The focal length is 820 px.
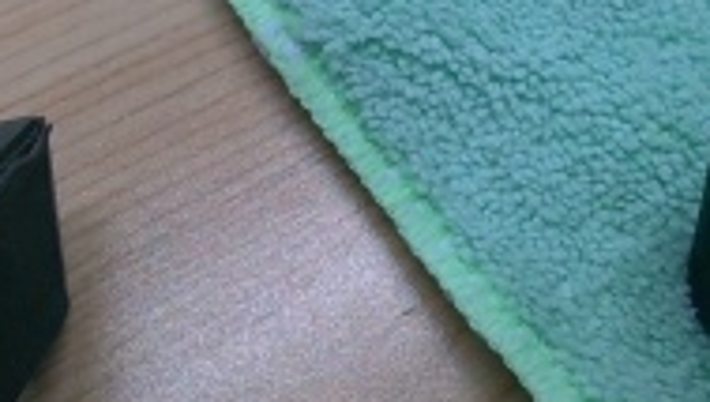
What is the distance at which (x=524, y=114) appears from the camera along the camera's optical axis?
0.324 ft

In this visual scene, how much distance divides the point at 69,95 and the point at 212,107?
2.0cm

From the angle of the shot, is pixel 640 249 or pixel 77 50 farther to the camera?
pixel 77 50

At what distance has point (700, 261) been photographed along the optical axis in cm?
9.0

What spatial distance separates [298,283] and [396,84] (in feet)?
0.09

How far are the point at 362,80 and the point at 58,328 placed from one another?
0.05 meters

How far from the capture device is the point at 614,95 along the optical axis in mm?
100

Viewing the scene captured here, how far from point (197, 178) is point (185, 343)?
22 mm

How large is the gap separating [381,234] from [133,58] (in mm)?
45

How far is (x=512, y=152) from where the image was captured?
0.318ft

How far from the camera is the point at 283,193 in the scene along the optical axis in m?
0.11

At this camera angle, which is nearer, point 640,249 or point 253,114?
point 640,249

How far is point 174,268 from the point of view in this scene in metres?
0.10

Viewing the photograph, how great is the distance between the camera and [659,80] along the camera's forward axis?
0.337ft

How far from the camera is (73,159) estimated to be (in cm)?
10.9

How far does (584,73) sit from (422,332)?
0.04m

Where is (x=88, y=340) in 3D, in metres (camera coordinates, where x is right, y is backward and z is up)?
(-0.033, -0.099, -0.017)

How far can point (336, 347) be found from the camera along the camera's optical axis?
10.0 centimetres

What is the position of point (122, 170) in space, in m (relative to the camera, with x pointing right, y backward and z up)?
(-0.031, -0.108, 0.004)

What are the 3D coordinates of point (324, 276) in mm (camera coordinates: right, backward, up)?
(-4, -104, -9)

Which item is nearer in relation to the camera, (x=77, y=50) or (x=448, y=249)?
(x=448, y=249)
